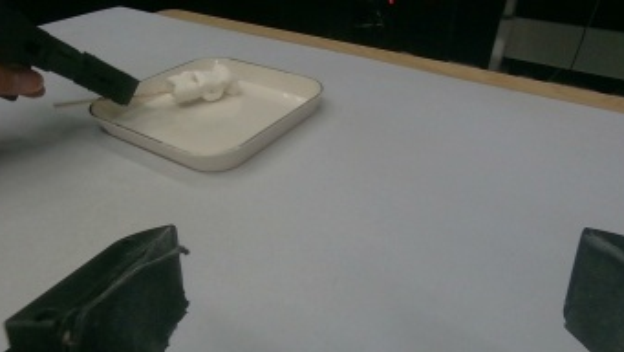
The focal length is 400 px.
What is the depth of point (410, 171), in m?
0.280
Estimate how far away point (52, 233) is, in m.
0.230
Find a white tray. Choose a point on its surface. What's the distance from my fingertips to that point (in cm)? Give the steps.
Where the fingertips would meet: pixel (363, 243), depth ≈ 11.2 cm
White tray: pixel (202, 132), depth ≈ 31.7 cm
Ahead = object depth - fingertip depth = 31.7 - 11.2 = 20.5 cm
Right of the fingertips ≈ -11.3 cm
Down from the fingertips ≈ -7.6 cm
Distance = √(ahead² + right² + down²) = √(20.5² + (-11.3)² + (-7.6)²) = 24.6 cm
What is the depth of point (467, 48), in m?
1.662
